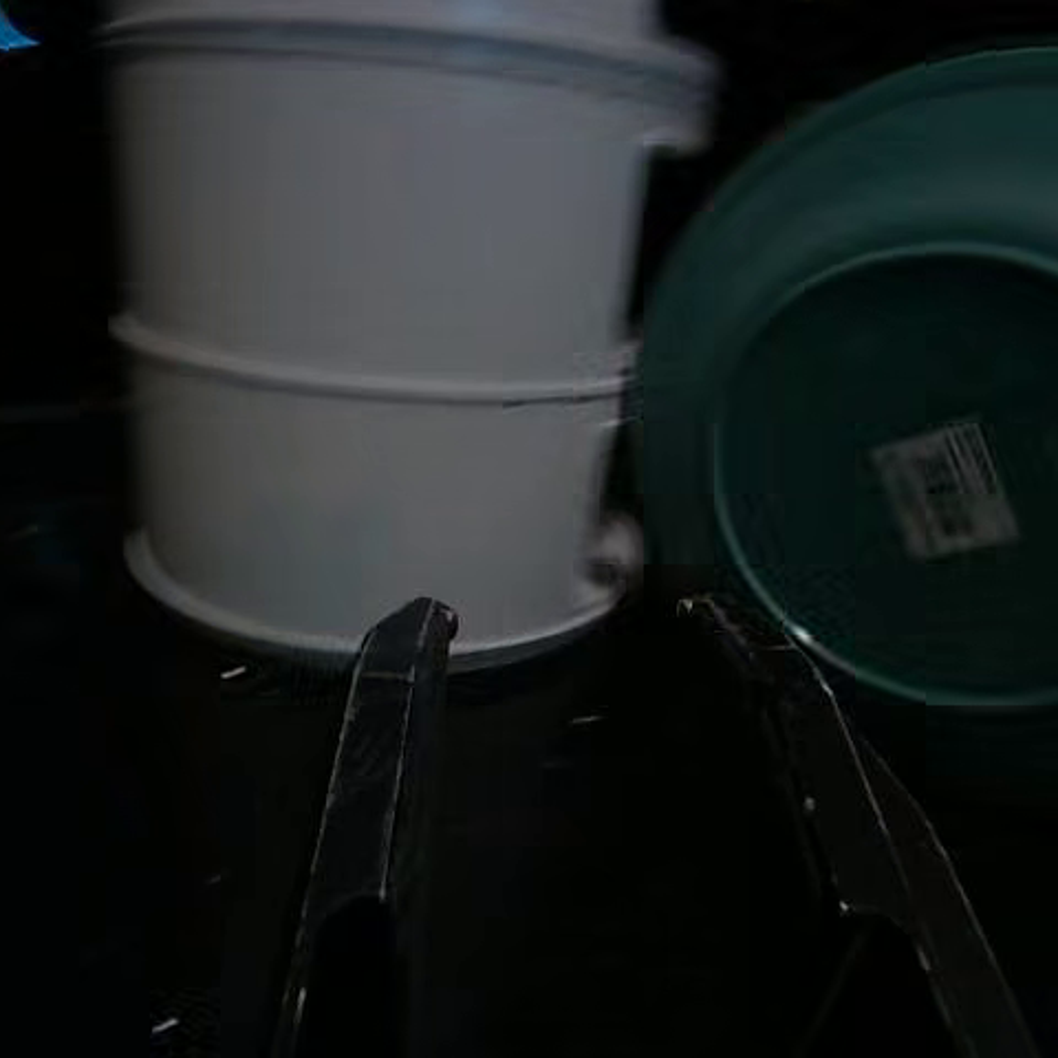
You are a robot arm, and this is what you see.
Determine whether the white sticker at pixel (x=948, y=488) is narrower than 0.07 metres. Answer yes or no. Yes.
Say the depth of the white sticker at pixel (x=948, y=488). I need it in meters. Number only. 0.255
